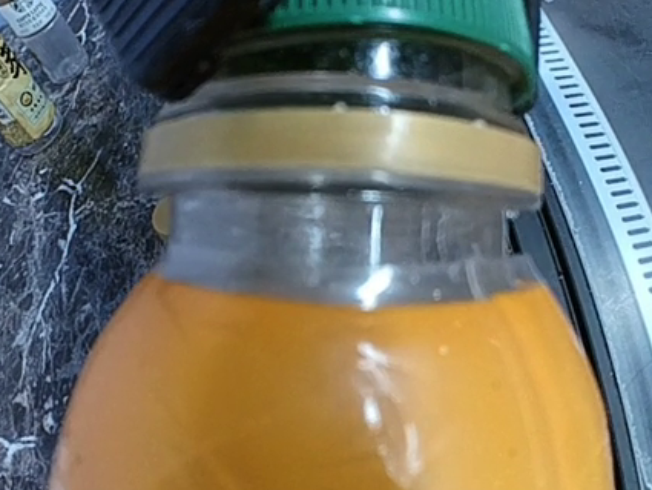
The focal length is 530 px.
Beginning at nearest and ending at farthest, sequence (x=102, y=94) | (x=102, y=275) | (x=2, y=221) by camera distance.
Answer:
(x=102, y=275), (x=2, y=221), (x=102, y=94)

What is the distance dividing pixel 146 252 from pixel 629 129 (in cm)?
39.4

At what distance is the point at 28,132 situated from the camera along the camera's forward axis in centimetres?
45.8

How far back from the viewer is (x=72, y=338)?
366 millimetres

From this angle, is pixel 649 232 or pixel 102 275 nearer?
pixel 649 232

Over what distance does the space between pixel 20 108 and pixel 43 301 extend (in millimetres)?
195

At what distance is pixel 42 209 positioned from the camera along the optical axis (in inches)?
17.33

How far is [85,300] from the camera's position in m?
0.381

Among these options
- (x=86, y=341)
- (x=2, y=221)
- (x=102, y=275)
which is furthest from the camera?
(x=2, y=221)

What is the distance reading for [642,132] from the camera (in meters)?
0.362

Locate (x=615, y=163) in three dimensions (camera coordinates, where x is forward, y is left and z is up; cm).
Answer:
(35.3, -21.8, 6.3)

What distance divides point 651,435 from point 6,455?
17.55 inches

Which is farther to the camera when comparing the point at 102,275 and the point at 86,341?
the point at 102,275

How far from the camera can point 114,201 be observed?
42.5 cm

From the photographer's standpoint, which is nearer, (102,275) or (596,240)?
(596,240)

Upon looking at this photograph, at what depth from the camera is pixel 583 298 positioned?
0.311 m

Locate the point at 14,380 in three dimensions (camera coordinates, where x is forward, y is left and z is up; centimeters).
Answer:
(35.7, 24.7, -10.5)

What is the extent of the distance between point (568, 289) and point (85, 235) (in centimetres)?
37.5

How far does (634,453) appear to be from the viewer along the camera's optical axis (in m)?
0.259

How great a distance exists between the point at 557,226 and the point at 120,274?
32.4 cm

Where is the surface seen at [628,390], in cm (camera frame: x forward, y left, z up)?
(27.7, -18.6, -8.6)

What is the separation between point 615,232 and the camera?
1.074 feet

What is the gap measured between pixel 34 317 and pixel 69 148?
180 millimetres
